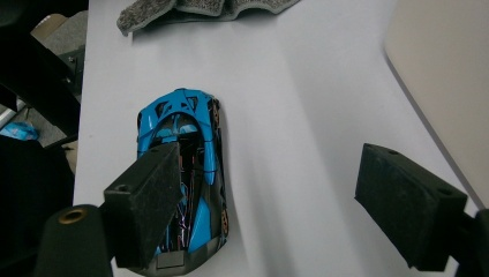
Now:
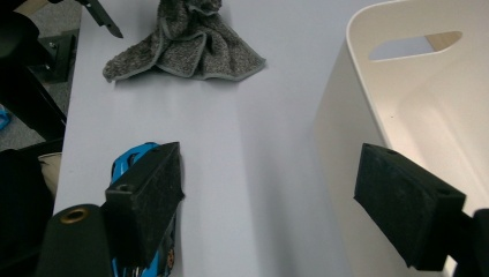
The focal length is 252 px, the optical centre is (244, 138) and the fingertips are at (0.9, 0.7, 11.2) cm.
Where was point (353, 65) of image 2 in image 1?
out of view
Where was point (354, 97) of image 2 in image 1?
out of view
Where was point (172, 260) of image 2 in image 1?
[226, 224]
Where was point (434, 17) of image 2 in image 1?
out of view
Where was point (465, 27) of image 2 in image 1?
out of view
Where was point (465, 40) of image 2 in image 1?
out of view
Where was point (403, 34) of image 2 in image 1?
out of view
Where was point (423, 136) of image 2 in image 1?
out of view
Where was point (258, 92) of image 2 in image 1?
[304, 23]
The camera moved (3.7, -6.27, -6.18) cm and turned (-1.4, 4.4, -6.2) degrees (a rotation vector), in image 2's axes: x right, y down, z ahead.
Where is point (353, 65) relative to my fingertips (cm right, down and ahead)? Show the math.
Same point in image 1: out of view, so can't triangulate
Estimated depth ≈ 16.1 cm
Right of the camera = (x - centre x) * depth / focal length = (353 - 244) * 16.1 / 252 = 7.0 cm
Down from the camera = (y - centre y) * depth / focal length = (65 - 138) * 16.1 / 252 = -4.7 cm
Offset = (right, down, depth) - fingertips = (7.0, -4.7, 16.1) - (0.9, 0.7, 11.2) = (6.1, -5.4, 4.9) cm
Between the fingers? no
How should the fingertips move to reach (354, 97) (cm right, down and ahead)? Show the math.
Same point in image 1: out of view, so can't triangulate
Estimated depth ≈ 16.9 cm
Right of the camera = (x - centre x) * depth / focal length = (354 - 244) * 16.9 / 252 = 7.4 cm
Down from the camera = (y - centre y) * depth / focal length = (97 - 138) * 16.9 / 252 = -2.7 cm
Offset = (right, down, depth) - fingertips = (7.4, -2.7, 16.9) - (0.9, 0.7, 11.2) = (6.5, -3.4, 5.7) cm
Between the fingers? no
